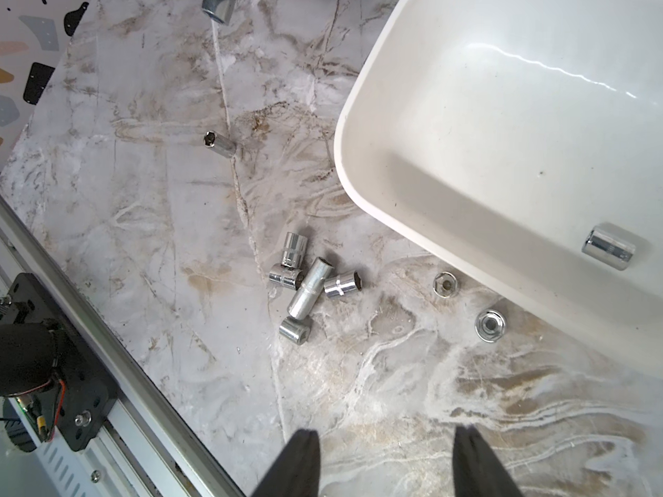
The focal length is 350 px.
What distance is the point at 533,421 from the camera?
212 mm

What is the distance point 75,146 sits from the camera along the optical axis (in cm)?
46.7

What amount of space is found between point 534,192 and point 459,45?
11.9cm

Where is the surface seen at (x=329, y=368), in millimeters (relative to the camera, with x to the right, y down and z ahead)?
(1, 88, 283)

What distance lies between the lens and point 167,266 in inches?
14.78

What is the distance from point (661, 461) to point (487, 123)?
0.741ft

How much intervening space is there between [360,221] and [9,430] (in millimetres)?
442

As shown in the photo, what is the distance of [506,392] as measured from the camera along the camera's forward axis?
222 mm

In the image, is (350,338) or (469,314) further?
(350,338)

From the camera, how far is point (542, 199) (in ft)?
0.727

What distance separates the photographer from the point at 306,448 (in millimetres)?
86

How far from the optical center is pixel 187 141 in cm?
38.6

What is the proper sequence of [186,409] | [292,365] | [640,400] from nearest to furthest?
[640,400], [292,365], [186,409]

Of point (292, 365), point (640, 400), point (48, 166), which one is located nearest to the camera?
point (640, 400)

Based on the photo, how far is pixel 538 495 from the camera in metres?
0.206

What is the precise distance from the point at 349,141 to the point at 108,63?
0.381 meters

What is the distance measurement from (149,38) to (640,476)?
0.572 meters

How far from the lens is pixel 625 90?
202 mm

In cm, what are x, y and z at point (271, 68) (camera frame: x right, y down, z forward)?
(-5.4, -16.0, 34.9)

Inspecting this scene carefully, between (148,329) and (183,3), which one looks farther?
(183,3)

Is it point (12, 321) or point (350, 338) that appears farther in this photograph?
point (12, 321)

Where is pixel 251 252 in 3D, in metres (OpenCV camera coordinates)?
(-0.068, 0.004, 0.331)

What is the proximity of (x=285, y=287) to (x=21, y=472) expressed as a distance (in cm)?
35.4
